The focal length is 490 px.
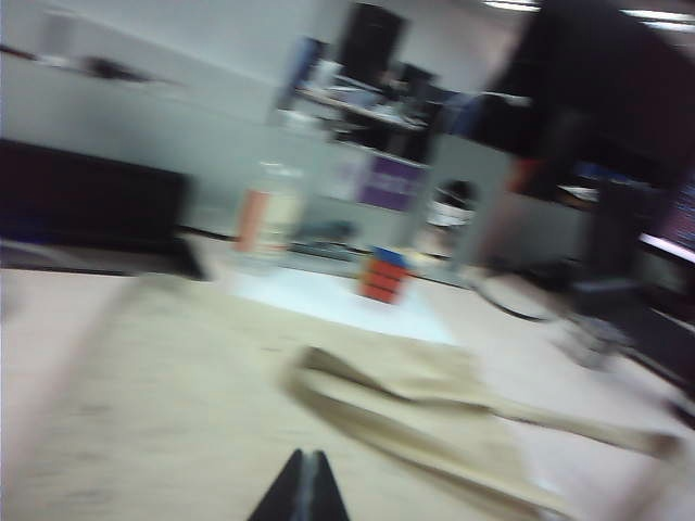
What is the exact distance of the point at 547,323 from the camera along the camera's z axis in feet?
2.753

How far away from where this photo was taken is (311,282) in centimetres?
66.1

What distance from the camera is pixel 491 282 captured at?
94.1 cm

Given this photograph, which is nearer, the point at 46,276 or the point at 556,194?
the point at 46,276

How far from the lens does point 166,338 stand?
376 millimetres

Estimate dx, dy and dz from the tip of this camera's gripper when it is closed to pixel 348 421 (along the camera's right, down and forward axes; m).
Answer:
(0.002, 0.095, 0.314)

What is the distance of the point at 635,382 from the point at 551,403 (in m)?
0.239

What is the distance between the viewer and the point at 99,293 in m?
0.477

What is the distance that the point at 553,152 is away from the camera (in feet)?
3.528

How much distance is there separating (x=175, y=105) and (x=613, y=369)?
71.7cm

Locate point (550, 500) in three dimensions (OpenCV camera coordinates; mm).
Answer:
(156, 193, 399)

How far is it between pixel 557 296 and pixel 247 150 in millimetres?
689

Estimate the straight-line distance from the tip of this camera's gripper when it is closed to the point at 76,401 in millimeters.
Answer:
247

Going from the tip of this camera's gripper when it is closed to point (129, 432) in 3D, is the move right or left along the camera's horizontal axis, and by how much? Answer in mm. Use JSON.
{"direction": "left", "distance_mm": 118}

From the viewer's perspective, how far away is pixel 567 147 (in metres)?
1.096

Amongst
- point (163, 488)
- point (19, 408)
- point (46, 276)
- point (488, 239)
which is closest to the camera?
point (163, 488)

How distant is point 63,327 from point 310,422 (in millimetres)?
225

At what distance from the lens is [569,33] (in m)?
1.015

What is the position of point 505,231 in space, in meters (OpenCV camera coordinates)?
(0.309, -0.063, 1.025)

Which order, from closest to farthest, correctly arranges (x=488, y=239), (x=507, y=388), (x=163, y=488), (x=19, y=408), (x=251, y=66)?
(x=163, y=488) < (x=19, y=408) < (x=507, y=388) < (x=251, y=66) < (x=488, y=239)

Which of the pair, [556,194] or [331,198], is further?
[556,194]

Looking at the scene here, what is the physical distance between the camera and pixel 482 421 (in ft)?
1.602

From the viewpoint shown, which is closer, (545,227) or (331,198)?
(331,198)

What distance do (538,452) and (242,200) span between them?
48.9 centimetres

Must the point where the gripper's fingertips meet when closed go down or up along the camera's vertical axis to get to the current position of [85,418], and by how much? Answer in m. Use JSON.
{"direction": "down", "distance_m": 0.049}

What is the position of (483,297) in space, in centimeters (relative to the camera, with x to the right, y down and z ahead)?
(21.8, 6.2, 84.8)

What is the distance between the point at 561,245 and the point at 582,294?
24.8 cm
